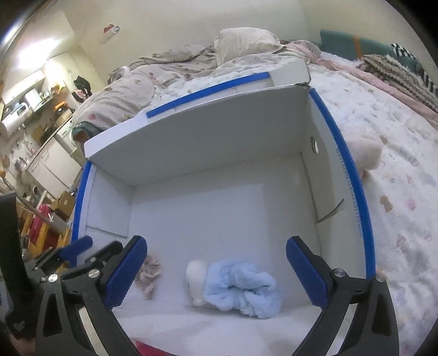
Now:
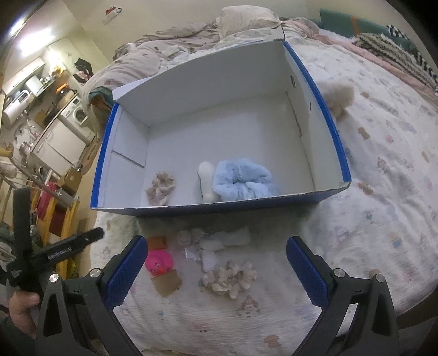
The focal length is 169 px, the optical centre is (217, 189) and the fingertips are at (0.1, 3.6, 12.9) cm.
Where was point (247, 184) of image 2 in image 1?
[245, 295]
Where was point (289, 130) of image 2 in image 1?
[302, 210]
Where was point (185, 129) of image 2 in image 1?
[173, 199]
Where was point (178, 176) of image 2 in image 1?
[165, 260]
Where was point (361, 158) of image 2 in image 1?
[380, 238]
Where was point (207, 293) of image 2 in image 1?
out of view
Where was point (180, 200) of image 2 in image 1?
[168, 288]
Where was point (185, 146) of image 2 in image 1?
[172, 222]
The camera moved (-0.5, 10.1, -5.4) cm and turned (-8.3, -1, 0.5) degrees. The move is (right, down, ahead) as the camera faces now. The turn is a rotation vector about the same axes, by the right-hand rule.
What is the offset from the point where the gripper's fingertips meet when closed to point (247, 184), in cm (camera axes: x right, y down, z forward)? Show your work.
Match in image 1: (245, 295)
Lens distortion: too large to triangulate
Estimated depth ≈ 22.9 cm
Right of the camera = (x − centre x) × depth ÷ focal length = (247 − 217) × 22.9 ÷ 169 = 4.1 cm
Down from the camera = (y − centre y) × depth ÷ focal length = (184 − 189) × 22.9 ÷ 169 = -0.7 cm
From the fingertips = (right, down, depth) − fingertips = (4.1, -0.7, 22.9) − (0.1, 3.6, 12.9) = (4.0, -4.3, 10.0) cm
If I closed now, would that point be between the fingertips? no
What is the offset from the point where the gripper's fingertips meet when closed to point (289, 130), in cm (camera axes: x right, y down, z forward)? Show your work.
Match in image 1: (302, 210)
Lens distortion: too large to triangulate
Estimated depth ≈ 25.3 cm
Right of the camera ≈ 12.1 cm
Down from the camera ≈ -9.9 cm
From the fingertips = (right, down, depth) − fingertips = (12.1, -9.9, 25.3) − (0.1, 3.6, 12.9) = (12.0, -13.5, 12.4) cm
If I closed now, would that point be between the fingertips? no
